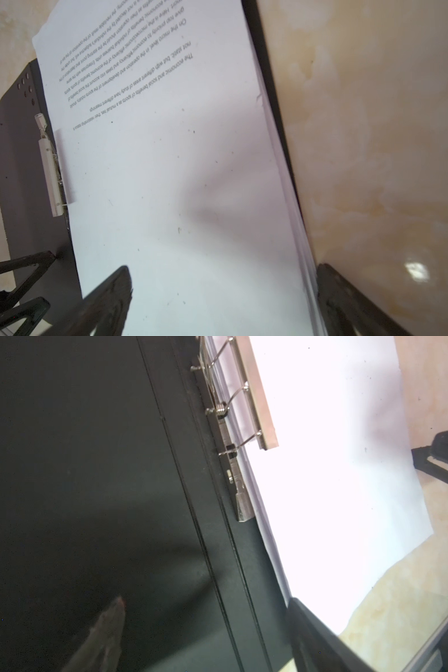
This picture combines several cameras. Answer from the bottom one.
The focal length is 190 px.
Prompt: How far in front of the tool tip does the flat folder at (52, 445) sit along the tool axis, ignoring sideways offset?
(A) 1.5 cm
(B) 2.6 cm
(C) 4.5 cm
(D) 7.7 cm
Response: B

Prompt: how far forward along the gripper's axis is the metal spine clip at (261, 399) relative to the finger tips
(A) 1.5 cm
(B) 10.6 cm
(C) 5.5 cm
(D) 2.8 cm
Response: C

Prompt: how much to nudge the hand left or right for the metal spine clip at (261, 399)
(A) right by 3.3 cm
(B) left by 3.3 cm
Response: A

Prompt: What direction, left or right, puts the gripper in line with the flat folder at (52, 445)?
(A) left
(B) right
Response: A

